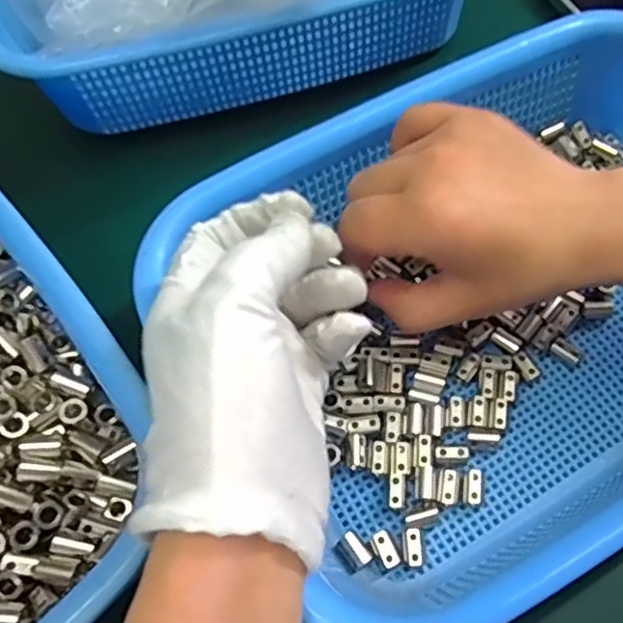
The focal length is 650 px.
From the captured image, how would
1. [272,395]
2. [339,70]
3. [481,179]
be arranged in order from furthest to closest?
1. [339,70]
2. [481,179]
3. [272,395]

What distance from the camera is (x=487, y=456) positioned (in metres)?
0.28

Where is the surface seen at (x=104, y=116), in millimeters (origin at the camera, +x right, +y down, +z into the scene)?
(-109, -107, 377)

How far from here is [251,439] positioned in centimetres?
17.1

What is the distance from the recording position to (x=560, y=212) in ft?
0.77

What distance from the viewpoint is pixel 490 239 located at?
0.24 meters

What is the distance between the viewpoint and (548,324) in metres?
0.30

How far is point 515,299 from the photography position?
0.827ft

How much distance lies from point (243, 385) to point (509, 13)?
1.208 feet

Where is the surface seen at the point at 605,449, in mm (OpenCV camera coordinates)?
(135, 63, 278)

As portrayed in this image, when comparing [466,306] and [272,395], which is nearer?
[272,395]

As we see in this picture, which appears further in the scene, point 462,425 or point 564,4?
point 564,4

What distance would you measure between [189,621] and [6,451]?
0.12 meters

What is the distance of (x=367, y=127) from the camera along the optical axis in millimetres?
298

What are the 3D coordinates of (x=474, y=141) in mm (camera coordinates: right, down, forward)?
(65, -67, 247)

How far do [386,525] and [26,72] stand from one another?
0.27 metres

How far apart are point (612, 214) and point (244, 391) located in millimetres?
154

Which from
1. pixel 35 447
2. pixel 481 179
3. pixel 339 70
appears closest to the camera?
pixel 481 179

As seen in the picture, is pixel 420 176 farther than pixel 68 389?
No

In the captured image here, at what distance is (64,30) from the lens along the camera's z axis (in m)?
0.33

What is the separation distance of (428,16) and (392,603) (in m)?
0.31

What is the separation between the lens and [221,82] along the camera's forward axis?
372mm

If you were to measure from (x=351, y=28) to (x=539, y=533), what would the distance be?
0.28 m
